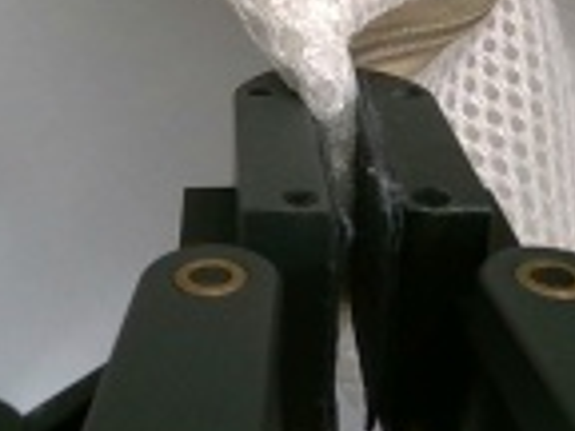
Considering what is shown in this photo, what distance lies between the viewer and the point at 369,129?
9.7cm

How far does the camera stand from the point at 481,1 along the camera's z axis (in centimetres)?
15.7

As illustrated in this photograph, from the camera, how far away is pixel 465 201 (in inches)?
3.24

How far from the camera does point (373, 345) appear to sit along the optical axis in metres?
0.091

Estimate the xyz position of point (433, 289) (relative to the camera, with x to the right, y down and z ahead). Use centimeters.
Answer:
(1.4, 0.7, 8.4)

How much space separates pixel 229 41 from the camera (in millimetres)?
206

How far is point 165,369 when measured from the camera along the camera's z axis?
6.5 cm

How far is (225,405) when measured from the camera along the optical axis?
0.062 metres

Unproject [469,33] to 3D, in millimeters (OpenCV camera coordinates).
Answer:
(33, -33, 156)

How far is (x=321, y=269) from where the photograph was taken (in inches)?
3.33

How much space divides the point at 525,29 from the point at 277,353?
4.44 inches

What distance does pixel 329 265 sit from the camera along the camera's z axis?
0.278 ft

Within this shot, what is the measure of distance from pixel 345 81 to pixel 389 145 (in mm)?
15

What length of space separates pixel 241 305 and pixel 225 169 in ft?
0.409

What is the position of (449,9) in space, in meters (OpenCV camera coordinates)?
(0.028, -0.036, 0.151)

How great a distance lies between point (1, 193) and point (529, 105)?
10.3cm
